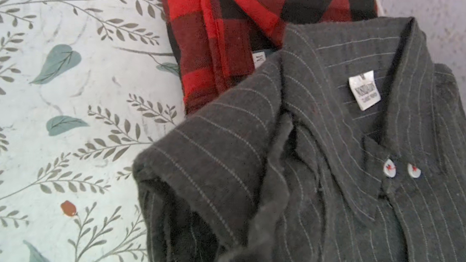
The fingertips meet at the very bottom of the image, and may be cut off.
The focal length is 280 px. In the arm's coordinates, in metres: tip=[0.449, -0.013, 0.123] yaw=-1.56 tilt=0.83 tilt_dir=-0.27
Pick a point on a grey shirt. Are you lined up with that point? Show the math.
Grey shirt: pixel (326, 192)
Going straight down, the gripper lands at: (199, 220)
Offset right in the image ~ 0.050 m
Offset up in the image ~ 0.017 m
Image right, in the arm's axes = (cos(yaw), sin(yaw)) = (cos(-1.56), sin(-1.56)) = (0.011, -1.000)
Image up, in the arm's axes = (-sin(yaw), cos(yaw)) = (1.000, 0.011)
Move = offset right * image right + offset up * image up = 0.050 * (0.011, -1.000) + 0.017 * (1.000, 0.011) = (0.018, -0.050) m
Goal = tip + move = (0.449, -0.013) + (0.018, -0.050) = (0.467, -0.063) m
Distance to move = sqrt(0.018**2 + (-0.050)**2) = 0.053 m
Lined up (within 0.02 m)? 0.053 >= 0.02, so no
